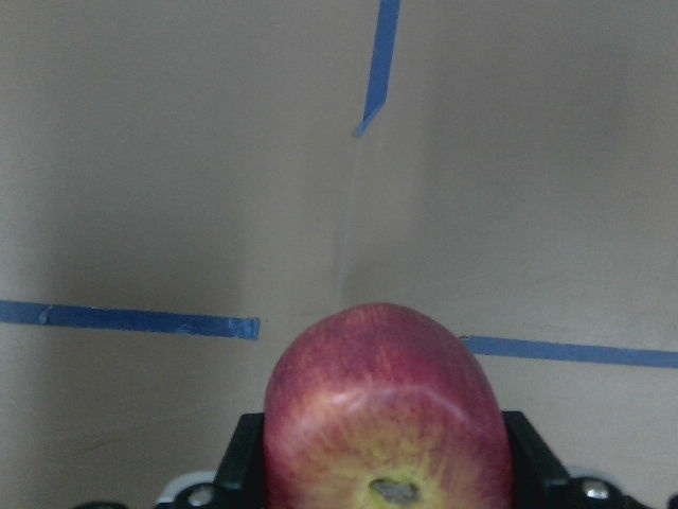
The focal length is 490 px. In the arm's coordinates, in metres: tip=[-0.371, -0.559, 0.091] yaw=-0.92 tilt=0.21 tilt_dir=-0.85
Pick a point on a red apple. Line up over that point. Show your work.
Red apple: at (385, 419)
Where the gripper would land: (329, 352)
Gap right in the image ≈ -0.006 m (as if seen from straight overhead; perspective puts the point's pixel right of the landing spot)
Gap up in the image ≈ 0.016 m (as if seen from straight overhead; perspective puts the point's pixel below the landing spot)
Image right, in the arm's axes = (cos(yaw), sin(yaw)) = (cos(-0.92), sin(-0.92)) = (0.606, -0.796)
Image up, in the arm's axes = (-sin(yaw), cos(yaw)) = (0.796, 0.606)
Move = gap right × image right + gap up × image up = -0.006 × (0.606, -0.796) + 0.016 × (0.796, 0.606) = (0.009, 0.014) m
Target = tip + move = (-0.371, -0.559) + (0.009, 0.014) = (-0.362, -0.545) m
Distance to move = √(0.009² + 0.014²) = 0.017 m
Already lined up (within 0.02 m)? 0.017 < 0.02, so yes
